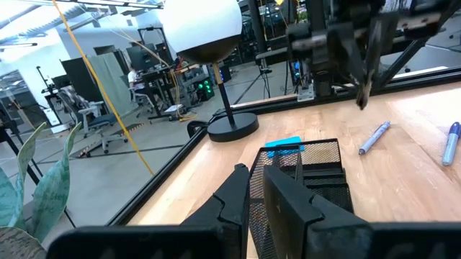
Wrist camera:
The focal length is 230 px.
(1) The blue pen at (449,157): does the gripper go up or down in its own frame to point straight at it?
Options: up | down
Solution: down
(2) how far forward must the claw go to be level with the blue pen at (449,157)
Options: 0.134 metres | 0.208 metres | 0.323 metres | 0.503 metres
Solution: 0.208 metres
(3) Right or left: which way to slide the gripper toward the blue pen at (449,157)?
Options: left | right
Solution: right
